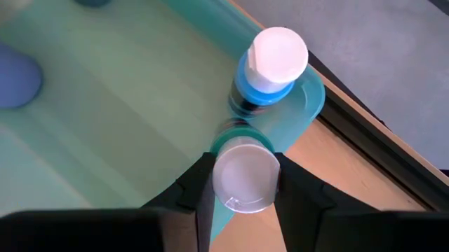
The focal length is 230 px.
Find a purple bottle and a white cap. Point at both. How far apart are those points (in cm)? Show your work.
Purple bottle: pixel (21, 73), depth ≈ 17.3 cm
White cap: pixel (278, 53), depth ≈ 9.6 cm
Gap in the image plane ≈ 17.9 cm
Depth gap = 17.3 − 9.6 = 7.7 cm
Distance = √(gap in the image plane² + depth gap²) = √(17.9² + 7.7²) = 19.5 cm
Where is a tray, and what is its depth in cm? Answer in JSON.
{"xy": [113, 131], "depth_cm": 19.4}
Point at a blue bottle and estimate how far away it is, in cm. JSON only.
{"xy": [271, 66], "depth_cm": 9.6}
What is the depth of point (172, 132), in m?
0.20
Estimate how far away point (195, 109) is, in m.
0.20
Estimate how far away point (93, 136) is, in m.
0.19
